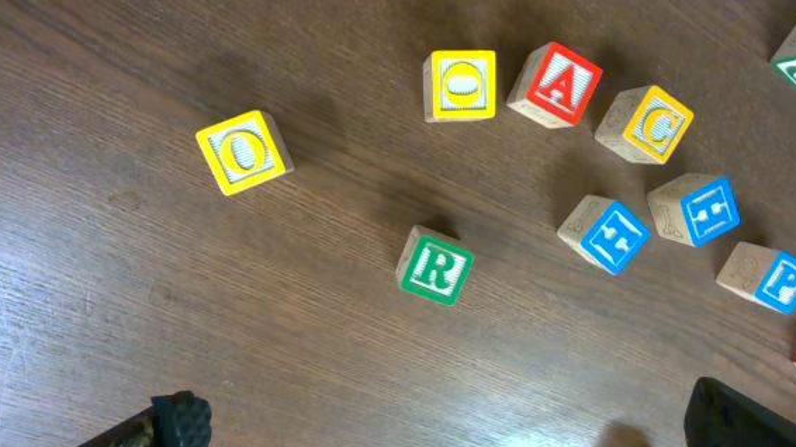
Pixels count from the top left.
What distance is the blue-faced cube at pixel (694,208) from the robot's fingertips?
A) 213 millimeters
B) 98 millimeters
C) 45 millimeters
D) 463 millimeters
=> A)
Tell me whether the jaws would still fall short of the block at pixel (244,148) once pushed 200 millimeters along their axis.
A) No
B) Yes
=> A)
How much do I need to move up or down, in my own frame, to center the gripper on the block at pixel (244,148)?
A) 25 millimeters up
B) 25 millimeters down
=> A)
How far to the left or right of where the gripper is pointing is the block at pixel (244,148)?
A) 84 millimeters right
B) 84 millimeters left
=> B)
